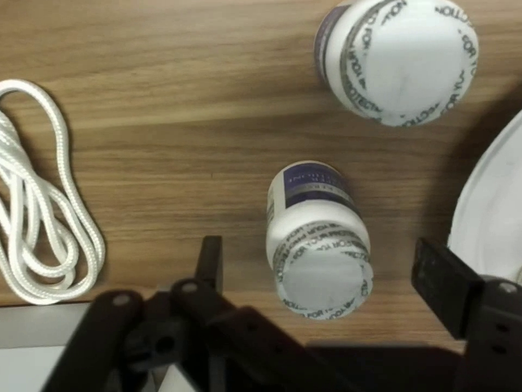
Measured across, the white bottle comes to 0.043 m.
